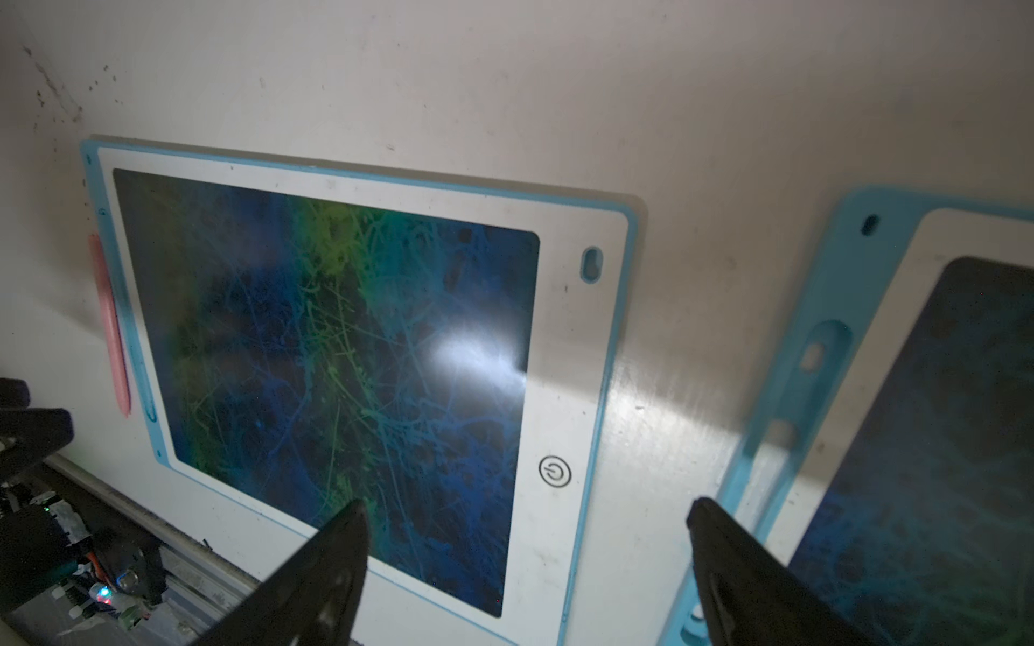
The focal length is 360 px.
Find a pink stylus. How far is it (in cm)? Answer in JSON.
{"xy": [102, 279], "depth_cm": 21.4}
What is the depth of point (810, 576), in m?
0.12
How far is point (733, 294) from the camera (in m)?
0.11
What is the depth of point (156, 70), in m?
0.16
